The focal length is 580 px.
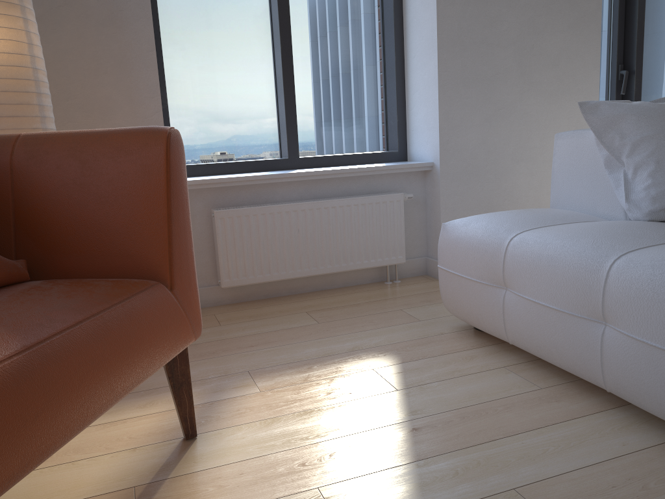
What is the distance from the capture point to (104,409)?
107 centimetres

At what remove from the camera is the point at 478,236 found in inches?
78.2

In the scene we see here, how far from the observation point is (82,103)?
89.3 inches

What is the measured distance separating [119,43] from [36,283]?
4.57 feet

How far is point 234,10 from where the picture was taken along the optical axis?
2.86 metres

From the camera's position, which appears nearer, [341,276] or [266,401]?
[266,401]

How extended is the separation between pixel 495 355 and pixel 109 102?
5.77 feet

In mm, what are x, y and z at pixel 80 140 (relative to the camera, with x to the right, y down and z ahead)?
(-602, -259, 1374)

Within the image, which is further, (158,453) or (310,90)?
(310,90)

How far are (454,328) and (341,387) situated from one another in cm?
66

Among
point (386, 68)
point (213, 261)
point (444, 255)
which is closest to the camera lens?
point (444, 255)

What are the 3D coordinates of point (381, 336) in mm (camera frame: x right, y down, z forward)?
(185, 330, 2174)

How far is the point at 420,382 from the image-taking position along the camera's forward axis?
176cm

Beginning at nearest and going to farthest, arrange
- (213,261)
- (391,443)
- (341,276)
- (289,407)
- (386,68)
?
(391,443)
(289,407)
(213,261)
(341,276)
(386,68)

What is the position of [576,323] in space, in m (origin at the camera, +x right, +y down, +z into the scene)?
(0.67, 0.20, 1.57)

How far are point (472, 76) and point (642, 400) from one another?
74.5 inches

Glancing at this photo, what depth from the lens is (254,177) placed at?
8.57 ft

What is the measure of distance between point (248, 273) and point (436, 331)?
0.93 meters

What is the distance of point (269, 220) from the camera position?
2647mm

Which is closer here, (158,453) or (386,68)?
(158,453)

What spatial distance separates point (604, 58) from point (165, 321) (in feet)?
11.4

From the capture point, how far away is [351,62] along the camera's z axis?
122 inches

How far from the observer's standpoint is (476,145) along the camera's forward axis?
292 centimetres
